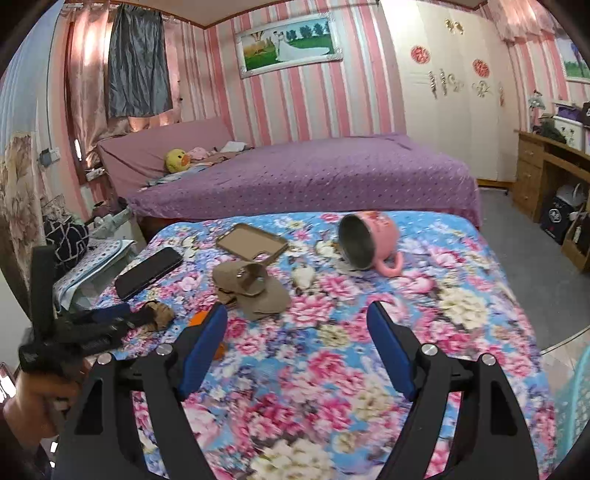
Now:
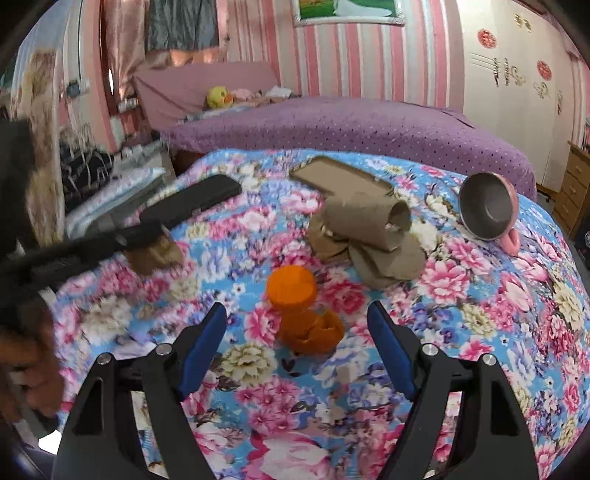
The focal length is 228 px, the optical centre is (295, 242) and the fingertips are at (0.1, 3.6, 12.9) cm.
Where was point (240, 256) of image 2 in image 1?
[178, 308]
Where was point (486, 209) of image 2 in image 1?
[358, 245]
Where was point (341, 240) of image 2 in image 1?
[229, 292]
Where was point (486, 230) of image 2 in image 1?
[359, 263]
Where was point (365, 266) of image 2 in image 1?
[246, 306]
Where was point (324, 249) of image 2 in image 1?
[222, 299]
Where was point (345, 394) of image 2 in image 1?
[226, 383]
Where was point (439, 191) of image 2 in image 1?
[330, 235]
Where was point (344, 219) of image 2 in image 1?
[220, 280]
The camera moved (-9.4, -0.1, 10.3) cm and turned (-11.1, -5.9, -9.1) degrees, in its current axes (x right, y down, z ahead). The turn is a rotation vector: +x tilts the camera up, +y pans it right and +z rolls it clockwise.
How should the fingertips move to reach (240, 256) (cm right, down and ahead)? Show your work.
In image 1: (178, 308)
Lens distortion: too large to triangulate
Depth by eye ≈ 21.4 cm
Right of the camera = (x - centre x) · depth / focal length = (240 - 295) · 21.4 / 228 = -5.2 cm
Down from the camera = (y - centre y) · depth / focal length = (256 - 242) · 21.4 / 228 = 1.3 cm
From the fingertips = (right, down, depth) - fingertips = (-5.2, 1.3, 21.4) - (0.1, 3.6, 12.9) = (-5.3, -2.3, 8.5) cm
Is that point where the fingertips would close? no
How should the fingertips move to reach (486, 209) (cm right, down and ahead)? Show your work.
In image 1: (358, 245)
Lens distortion: too large to triangulate
Depth by eye ≈ 18.9 cm
Right of the camera ≈ 21.7 cm
Down from the camera ≈ -3.7 cm
From the fingertips = (right, down, depth) - fingertips = (21.7, -3.7, 18.9) - (0.1, 3.6, 12.9) = (21.6, -7.3, 6.0) cm
Is that point where the fingertips would close? no
